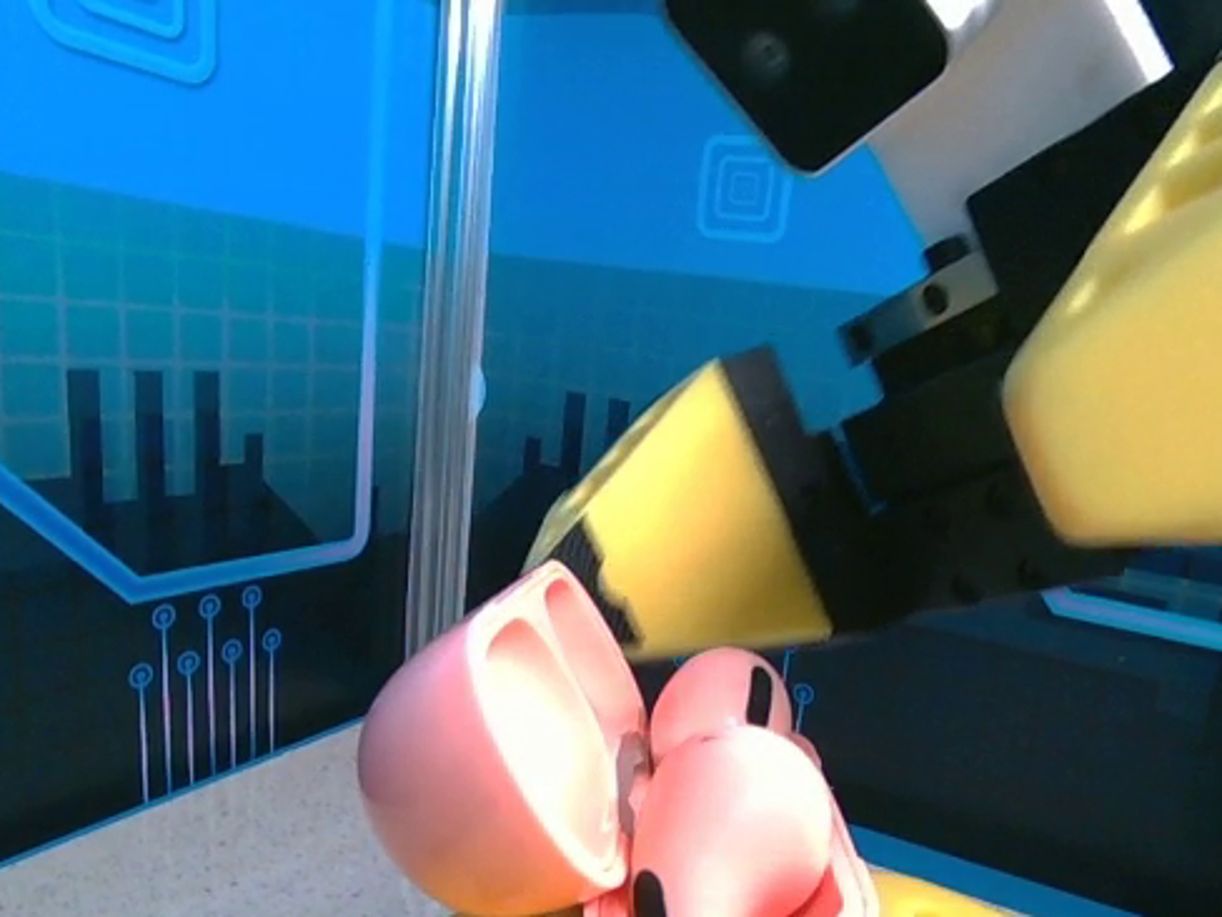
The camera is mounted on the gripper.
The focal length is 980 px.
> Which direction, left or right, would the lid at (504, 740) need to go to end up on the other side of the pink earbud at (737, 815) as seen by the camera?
right
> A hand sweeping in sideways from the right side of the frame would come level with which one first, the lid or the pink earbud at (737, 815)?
the pink earbud
